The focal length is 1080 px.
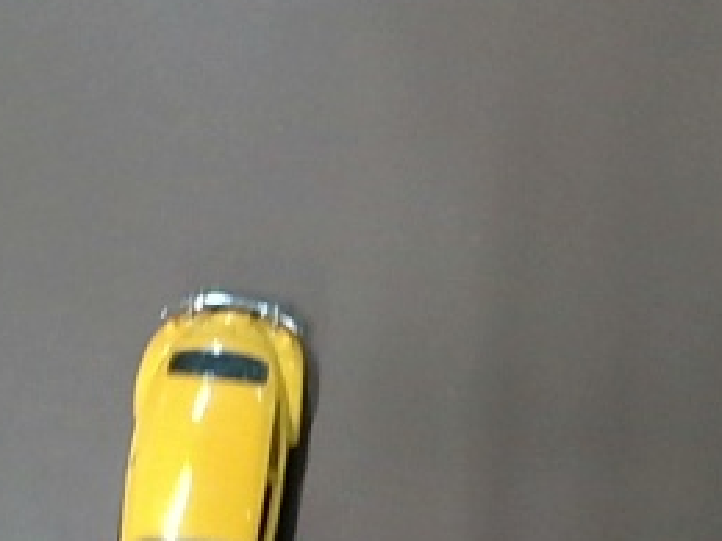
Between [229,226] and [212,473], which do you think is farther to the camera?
[229,226]

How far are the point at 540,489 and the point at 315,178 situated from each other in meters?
0.118

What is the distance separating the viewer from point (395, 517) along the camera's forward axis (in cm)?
31.5

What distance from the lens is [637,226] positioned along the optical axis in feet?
1.123

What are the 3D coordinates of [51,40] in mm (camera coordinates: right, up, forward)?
(-96, 72, 345)

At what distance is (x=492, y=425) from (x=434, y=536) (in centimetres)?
3.8

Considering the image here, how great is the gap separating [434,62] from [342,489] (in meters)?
0.140

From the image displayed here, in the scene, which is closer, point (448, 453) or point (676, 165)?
point (448, 453)

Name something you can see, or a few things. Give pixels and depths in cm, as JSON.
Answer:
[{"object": "car", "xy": [201, 509], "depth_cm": 28.2}]

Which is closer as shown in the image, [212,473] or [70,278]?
[212,473]

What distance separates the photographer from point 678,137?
350mm

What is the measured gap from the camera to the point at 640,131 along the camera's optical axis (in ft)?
1.149

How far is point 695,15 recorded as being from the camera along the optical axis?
0.361 m

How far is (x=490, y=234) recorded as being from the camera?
339mm

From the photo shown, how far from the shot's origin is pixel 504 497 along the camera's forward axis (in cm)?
31.8

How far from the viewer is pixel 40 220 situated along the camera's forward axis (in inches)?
13.02

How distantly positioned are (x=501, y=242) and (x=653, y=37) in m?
0.089

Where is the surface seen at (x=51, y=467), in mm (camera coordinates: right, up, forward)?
(-89, -57, 313)
